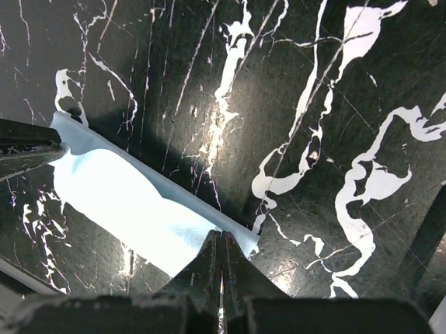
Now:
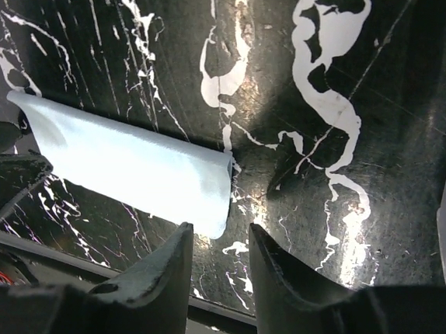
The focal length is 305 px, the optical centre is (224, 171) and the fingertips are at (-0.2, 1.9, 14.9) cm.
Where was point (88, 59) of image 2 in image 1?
[157, 120]
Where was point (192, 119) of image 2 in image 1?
[232, 199]
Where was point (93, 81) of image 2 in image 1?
[151, 137]
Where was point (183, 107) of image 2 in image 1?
[229, 188]
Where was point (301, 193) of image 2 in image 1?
[304, 285]
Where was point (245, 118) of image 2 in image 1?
[282, 215]
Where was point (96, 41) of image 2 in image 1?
[173, 110]
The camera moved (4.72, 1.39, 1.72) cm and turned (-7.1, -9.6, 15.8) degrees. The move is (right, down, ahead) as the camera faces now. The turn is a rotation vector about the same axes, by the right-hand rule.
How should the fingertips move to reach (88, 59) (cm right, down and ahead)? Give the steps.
In image 1: (157, 120)
Lens distortion: small
Without the rotation = (157, 120) rotated by (7.1, 9.6, -15.8) degrees = (191, 96)
Disparity in x = 191 - 88 = 103 px
Pixels from centre = 191 - 224 = -33 px
Depth = (focal length · move right - pixels from centre · move ahead) / disparity = (305 · 4.72 - (-33) · 1.72) / 103 = (1439.6 - (-56.76)) / 103 = 1496.36 / 103 = 14.5 cm
Right of the camera = (x - centre x) · depth / focal length = (88 - 224) · 14.5 / 305 = -6.5 cm
Down from the camera = (y - centre y) · depth / focal length = (59 - 171) · 14.5 / 305 = -5.3 cm
From the fingertips = (right, down, depth) - fingertips = (-6.5, -5.3, 14.5) - (-0.2, 1.9, 14.9) = (-6.3, -7.2, -0.4) cm
Would closing now pinch that exact spot? no
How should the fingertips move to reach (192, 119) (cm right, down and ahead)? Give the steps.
In image 1: (232, 199)
Lens distortion: small
Without the rotation = (232, 199) rotated by (7.1, 9.6, -15.8) degrees = (285, 151)
Disparity in x = 285 - 192 = 93 px
Pixels from centre = 285 - 224 = 61 px
Depth = (focal length · move right - pixels from centre · move ahead) / disparity = (305 · 4.72 - 61 · 1.72) / 93 = (1439.6 - 104.92) / 93 = 1334.68 / 93 = 14.4 cm
Right of the camera = (x - centre x) · depth / focal length = (192 - 224) · 14.4 / 305 = -1.5 cm
Down from the camera = (y - centre y) · depth / focal length = (119 - 171) · 14.4 / 305 = -2.5 cm
From the fingertips = (right, down, depth) - fingertips = (-1.5, -2.5, 14.4) - (-0.2, 1.9, 14.9) = (-1.3, -4.4, -0.5) cm
Would closing now pinch that exact spot? no
